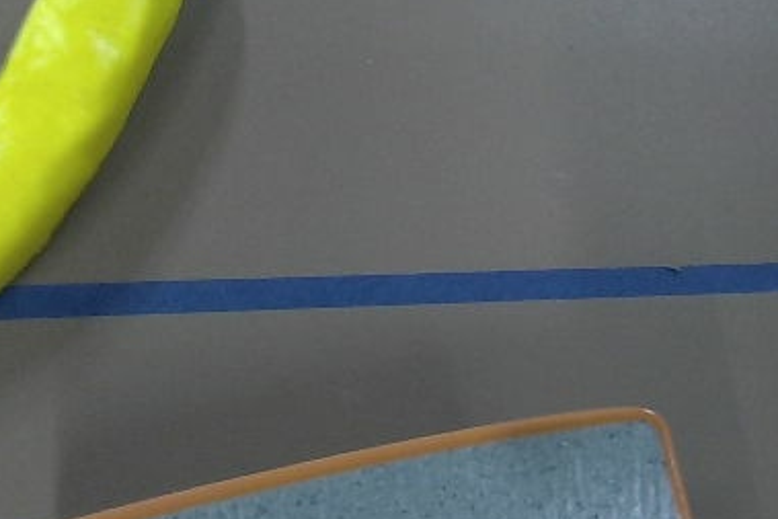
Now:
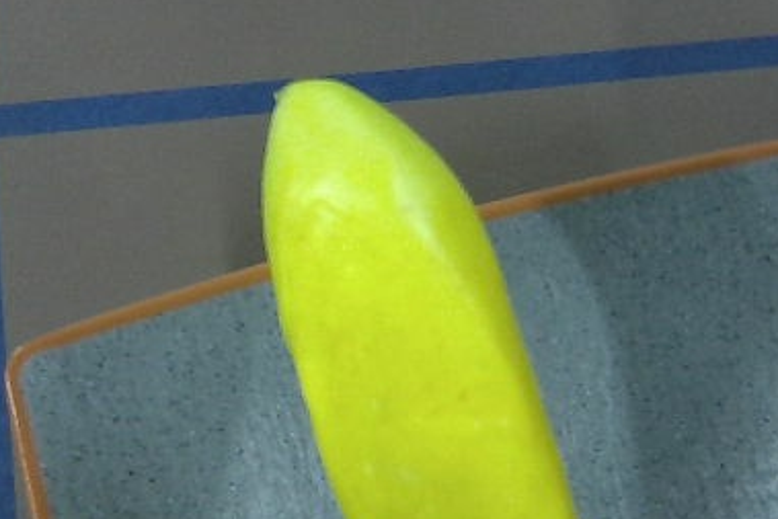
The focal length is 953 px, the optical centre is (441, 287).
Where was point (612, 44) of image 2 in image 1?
[468, 269]
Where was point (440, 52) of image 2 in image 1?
[299, 266]
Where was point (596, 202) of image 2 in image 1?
[440, 461]
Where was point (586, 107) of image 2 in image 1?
[439, 330]
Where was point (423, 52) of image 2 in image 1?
[283, 265]
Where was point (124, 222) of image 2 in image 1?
out of view
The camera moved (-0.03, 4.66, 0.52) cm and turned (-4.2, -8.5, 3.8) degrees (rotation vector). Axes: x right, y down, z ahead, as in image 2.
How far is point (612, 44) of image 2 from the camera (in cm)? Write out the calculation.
In image 1: (468, 269)
Lens distortion: small
Corrected for the turn = (468, 269) rotated by (4.2, 8.5, -3.8) degrees = (608, 191)
Shift in y = 191 - 44 = 147 px
Pixels from centre = 191 - 287 = -96 px
Depth = (focal length * move down - pixels from centre * move ahead) / shift = (953 * 4.66 - (-96) * 0.52) / 147 = (4440.98 - (-49.92)) / 147 = 4490.9 / 147 = 30.6 cm
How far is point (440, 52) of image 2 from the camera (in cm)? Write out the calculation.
In image 1: (299, 266)
Lens distortion: small
Corrected for the turn = (299, 266) rotated by (4.2, 8.5, -3.8) degrees = (438, 201)
Shift in y = 201 - 52 = 149 px
Pixels from centre = 201 - 287 = -86 px
Depth = (focal length * move down - pixels from centre * move ahead) / shift = (953 * 4.66 - (-86) * 0.52) / 149 = (4440.98 - (-44.72)) / 149 = 4485.7 / 149 = 30.1 cm
